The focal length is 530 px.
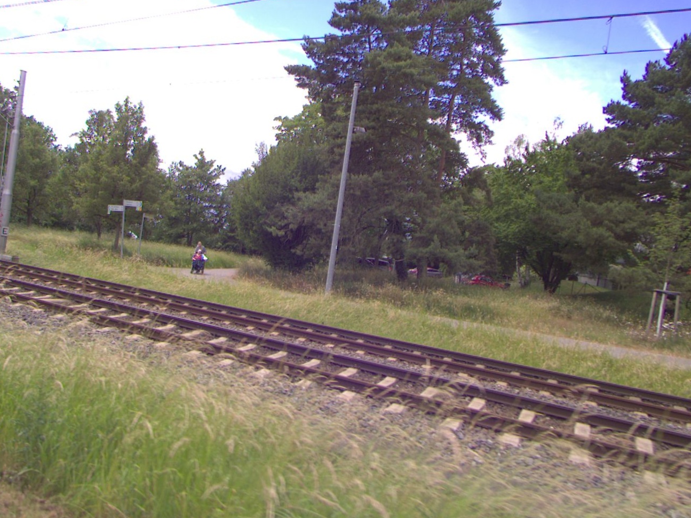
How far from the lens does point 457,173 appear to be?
3445cm

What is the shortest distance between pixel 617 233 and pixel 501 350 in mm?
14136

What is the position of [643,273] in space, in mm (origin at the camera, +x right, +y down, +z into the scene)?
(12137, 574, 22879)

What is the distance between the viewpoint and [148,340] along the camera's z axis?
8.38 m

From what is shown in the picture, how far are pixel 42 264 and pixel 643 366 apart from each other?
68.1 ft

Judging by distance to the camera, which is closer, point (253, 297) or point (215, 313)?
point (215, 313)

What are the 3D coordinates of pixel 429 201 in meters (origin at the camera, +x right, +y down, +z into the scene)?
(3.71, -2.47, 24.19)

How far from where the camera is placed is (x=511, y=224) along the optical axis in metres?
39.3

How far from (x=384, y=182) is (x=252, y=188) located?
626cm

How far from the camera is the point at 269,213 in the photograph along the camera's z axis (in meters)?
24.4

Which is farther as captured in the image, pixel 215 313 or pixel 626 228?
pixel 626 228

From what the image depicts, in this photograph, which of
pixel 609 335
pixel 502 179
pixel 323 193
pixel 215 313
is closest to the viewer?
pixel 215 313

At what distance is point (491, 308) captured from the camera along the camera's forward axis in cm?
2012

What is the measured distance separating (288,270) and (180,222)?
4165 centimetres

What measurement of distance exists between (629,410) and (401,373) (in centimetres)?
358

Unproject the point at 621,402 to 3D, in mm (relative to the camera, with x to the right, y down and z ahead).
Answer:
(4220, 2135, 8556)

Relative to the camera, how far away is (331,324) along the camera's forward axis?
605 inches

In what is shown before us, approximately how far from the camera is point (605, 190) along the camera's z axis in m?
27.2

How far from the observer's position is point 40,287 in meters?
12.9

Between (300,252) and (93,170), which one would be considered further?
(93,170)

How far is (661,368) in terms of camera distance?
13066mm

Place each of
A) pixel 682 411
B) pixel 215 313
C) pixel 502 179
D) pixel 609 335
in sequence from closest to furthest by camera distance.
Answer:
pixel 682 411 → pixel 215 313 → pixel 609 335 → pixel 502 179

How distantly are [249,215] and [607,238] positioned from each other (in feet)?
52.3
